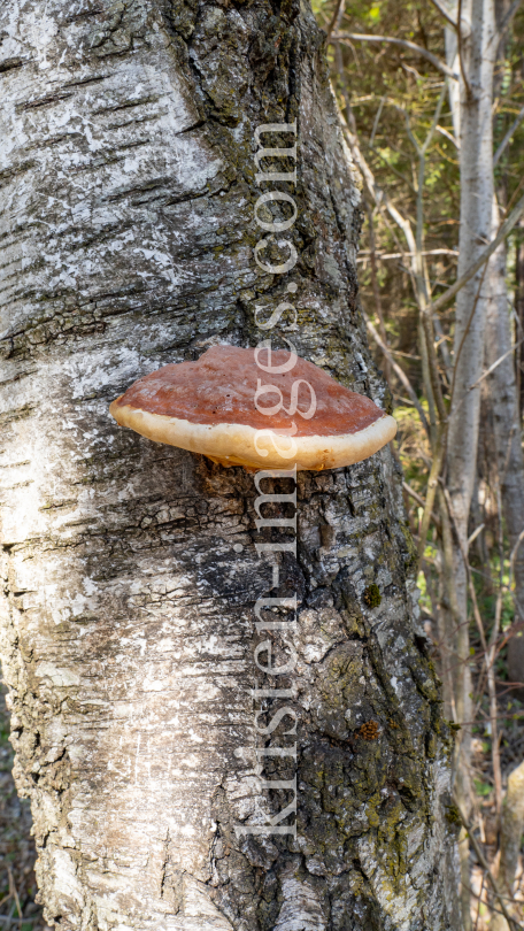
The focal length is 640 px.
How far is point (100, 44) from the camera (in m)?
0.454
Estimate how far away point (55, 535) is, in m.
0.462
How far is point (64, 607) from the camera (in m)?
0.460
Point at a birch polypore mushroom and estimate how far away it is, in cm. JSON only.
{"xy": [254, 410], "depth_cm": 39.3}
